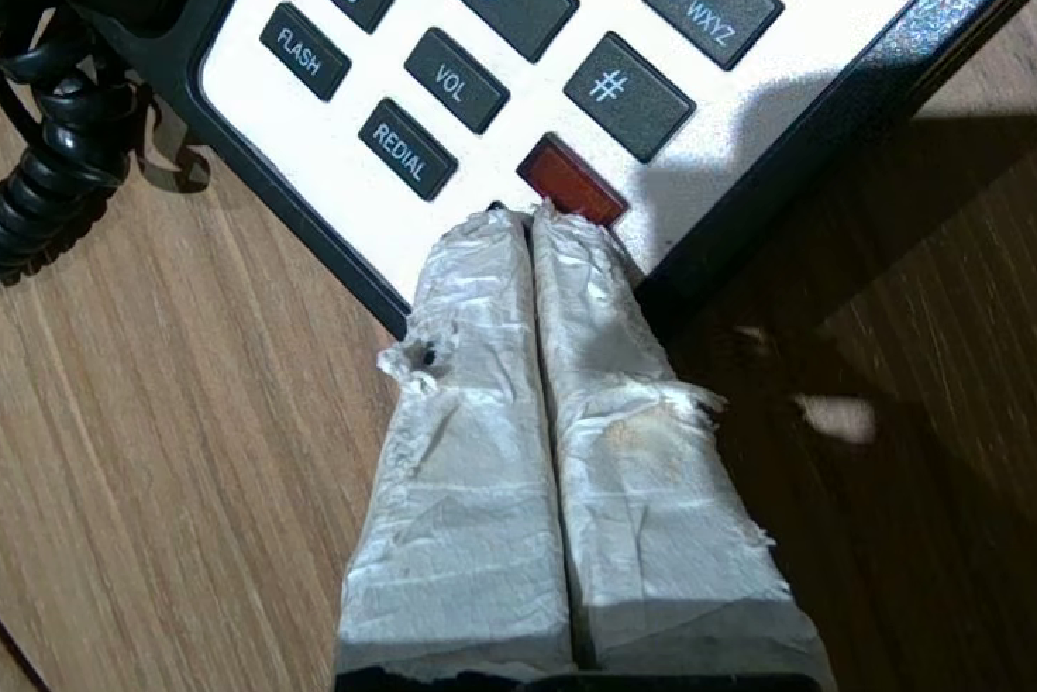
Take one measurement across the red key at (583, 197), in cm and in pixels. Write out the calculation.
Physical size ≈ 1.5 cm
Edges: (532, 151), (613, 223)
Size in the image = √((613 - 532)² + (223 - 151)²) = 108 px
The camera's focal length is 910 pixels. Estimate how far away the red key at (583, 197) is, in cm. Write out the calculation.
Distance from the camera = focal length · physical size / size in the image = 910 · 1.5 / 108 = 12.6 cm
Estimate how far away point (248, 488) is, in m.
0.20
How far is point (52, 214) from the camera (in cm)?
19.6
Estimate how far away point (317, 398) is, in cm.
19.3
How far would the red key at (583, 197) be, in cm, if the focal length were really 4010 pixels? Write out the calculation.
Distance from the camera = focal length · physical size / size in the image = 4010 · 1.5 / 108 = 55.7 cm
